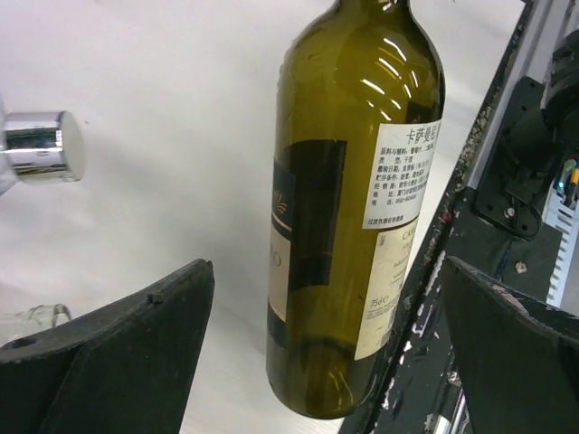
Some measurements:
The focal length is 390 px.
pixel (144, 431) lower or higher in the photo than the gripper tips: Lower.
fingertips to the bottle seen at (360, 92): 6.7 centimetres.
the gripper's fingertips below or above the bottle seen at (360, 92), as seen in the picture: Below.
